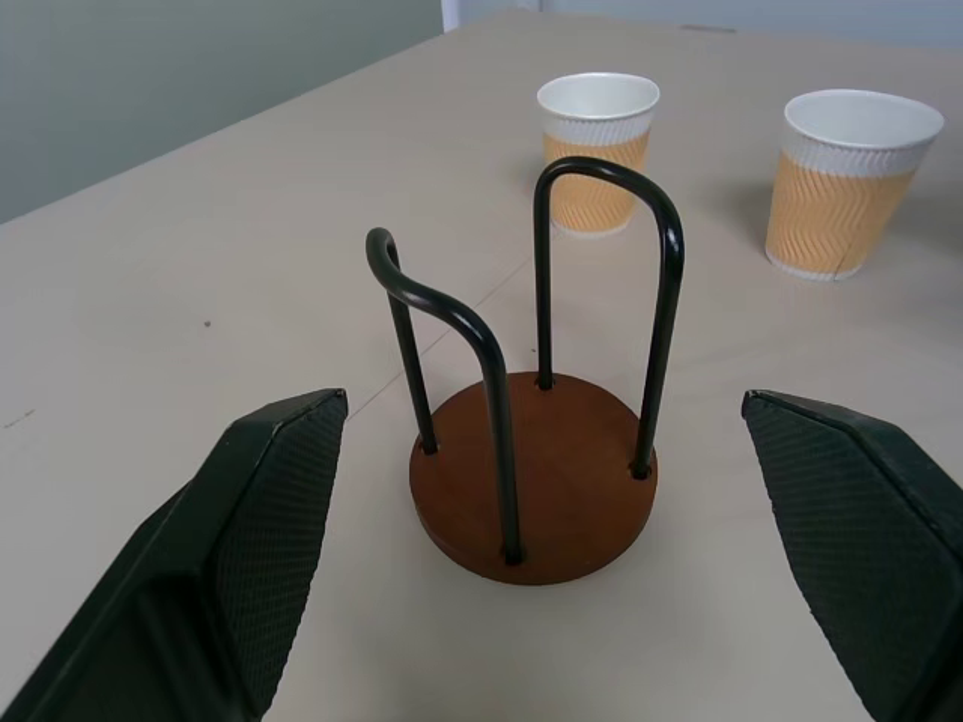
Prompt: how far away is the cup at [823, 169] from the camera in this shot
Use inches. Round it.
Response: 12

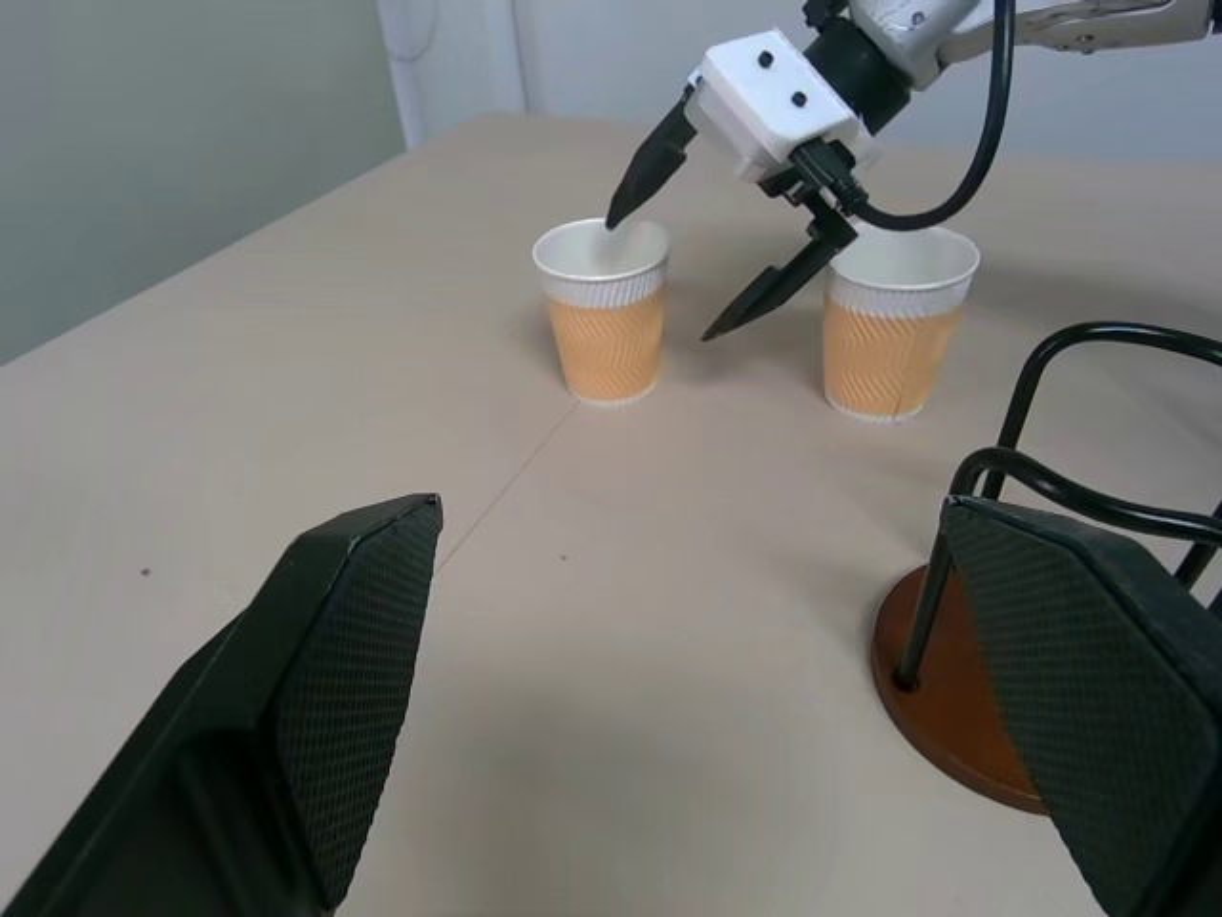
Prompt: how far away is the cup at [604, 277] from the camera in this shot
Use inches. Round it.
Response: 14

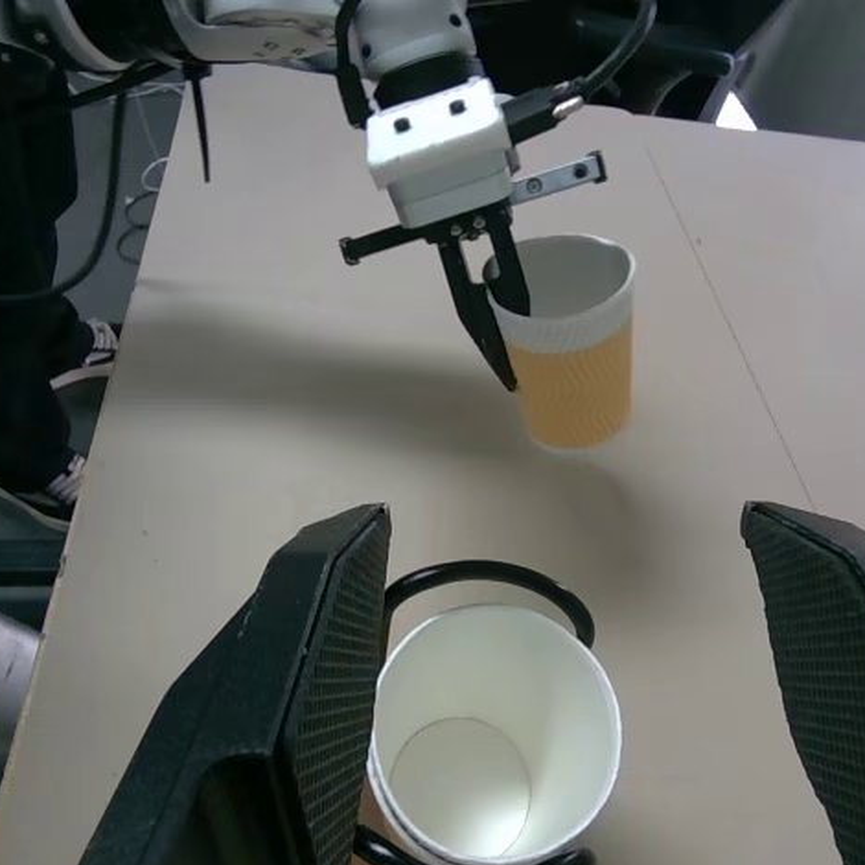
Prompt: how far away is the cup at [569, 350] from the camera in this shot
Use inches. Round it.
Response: 13

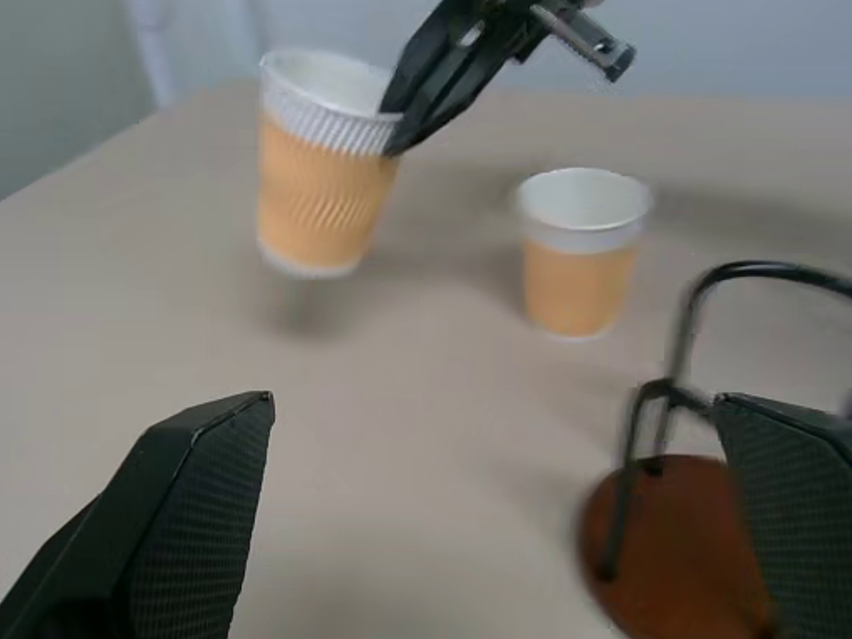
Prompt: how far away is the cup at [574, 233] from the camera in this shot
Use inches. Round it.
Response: 13

